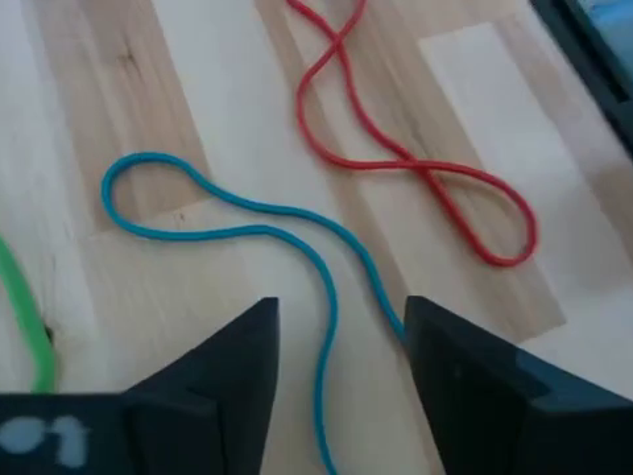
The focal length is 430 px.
**What is the distance between pixel (89, 81) and pixel (85, 375), measured point to point?
1: 9.5 centimeters 2: 3.6 centimeters 3: 5.8 centimeters**
1

**What's the distance to pixel (89, 81) from the camera position?
1: 7.8 centimeters 2: 14.1 centimeters**
2

**Need the closer of pixel (85, 375) and pixel (416, 96) to the camera.
1: pixel (85, 375) 2: pixel (416, 96)**
1

**Which has more distance from the camera: pixel (152, 164) or pixel (459, 83)?
1: pixel (152, 164) 2: pixel (459, 83)**
2

